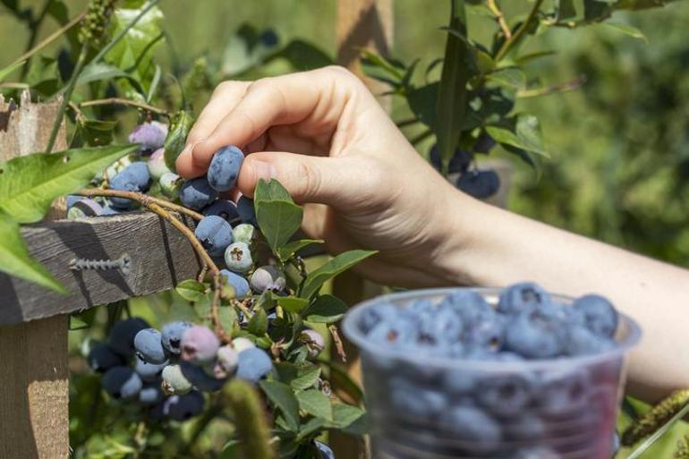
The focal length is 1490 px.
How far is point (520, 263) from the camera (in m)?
0.816
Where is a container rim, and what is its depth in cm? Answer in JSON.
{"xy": [479, 365], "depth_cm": 44.7}
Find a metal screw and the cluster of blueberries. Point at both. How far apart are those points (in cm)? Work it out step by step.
Metal screw: pixel (102, 264), depth ≈ 60.8 cm
Cluster of blueberries: pixel (173, 366), depth ≈ 59.9 cm
Offset across the image ≈ 5.1 cm
Depth offset = 60.8 - 59.9 = 0.9 cm
Total distance = sqrt(offset across the image^2 + depth offset^2) = sqrt(5.1^2 + 0.9^2) = 5.2 cm
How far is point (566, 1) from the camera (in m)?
0.802
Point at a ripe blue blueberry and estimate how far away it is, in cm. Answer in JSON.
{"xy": [522, 298], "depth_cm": 49.3}
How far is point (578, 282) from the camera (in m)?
0.802
